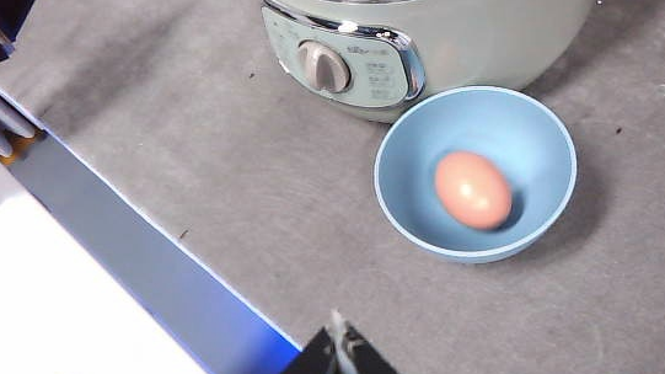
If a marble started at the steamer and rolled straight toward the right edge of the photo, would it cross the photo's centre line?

no

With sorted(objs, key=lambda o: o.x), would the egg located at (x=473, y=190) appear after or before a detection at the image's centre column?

after

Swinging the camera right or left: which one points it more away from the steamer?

left

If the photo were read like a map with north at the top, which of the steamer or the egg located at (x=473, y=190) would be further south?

the egg

